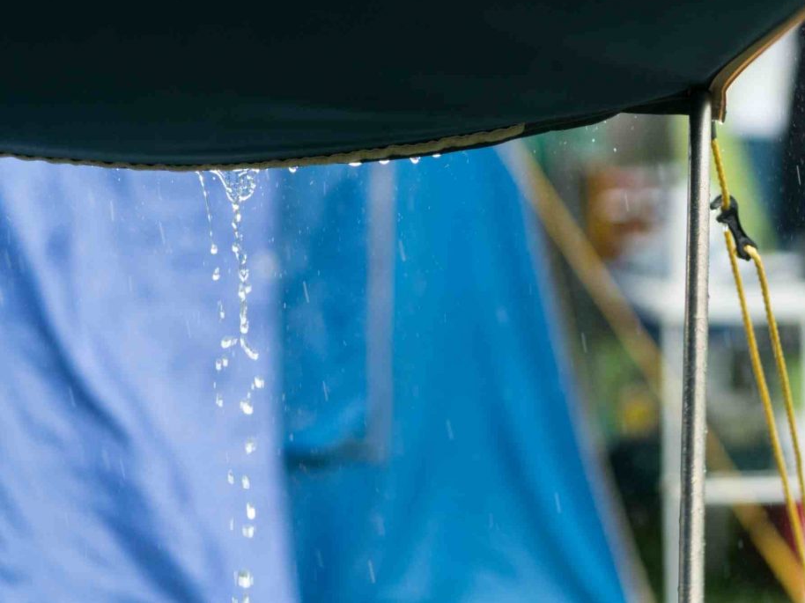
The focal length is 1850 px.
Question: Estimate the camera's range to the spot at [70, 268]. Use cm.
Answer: About 179 centimeters.

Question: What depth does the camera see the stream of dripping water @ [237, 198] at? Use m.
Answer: About 1.80 meters.

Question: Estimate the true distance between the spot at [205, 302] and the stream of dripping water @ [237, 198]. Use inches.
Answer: About 4 inches.

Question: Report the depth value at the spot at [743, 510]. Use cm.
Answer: About 235 centimeters.

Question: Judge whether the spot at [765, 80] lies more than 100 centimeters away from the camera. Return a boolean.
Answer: True

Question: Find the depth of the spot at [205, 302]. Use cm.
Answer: About 184 centimeters.

